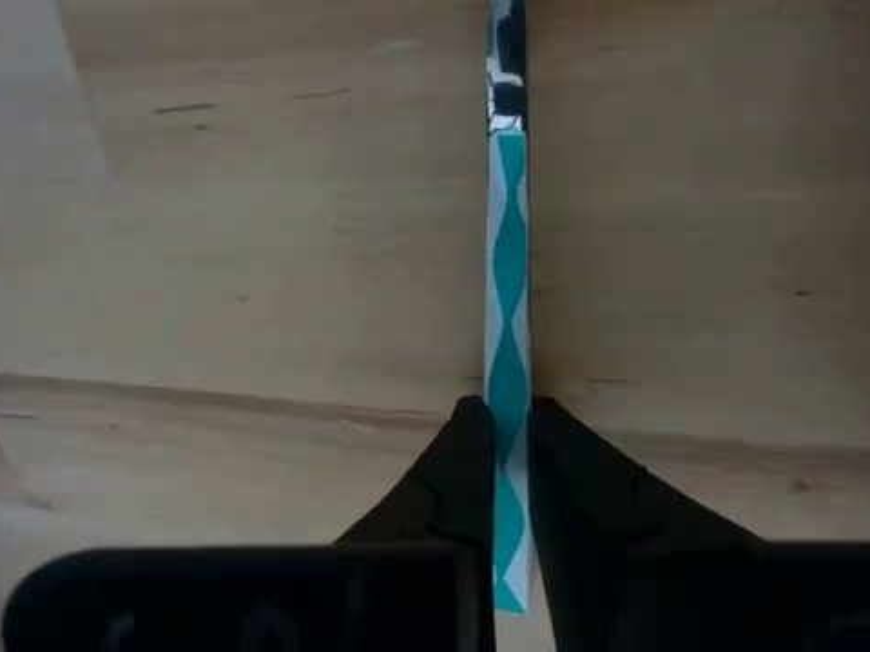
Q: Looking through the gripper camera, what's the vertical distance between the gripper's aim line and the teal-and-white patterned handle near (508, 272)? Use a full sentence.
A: To line the gripper up with the teal-and-white patterned handle in its own frame, it must move 3.1cm up.
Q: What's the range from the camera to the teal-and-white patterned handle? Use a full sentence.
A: From the lens, the teal-and-white patterned handle is about 9.7cm away.
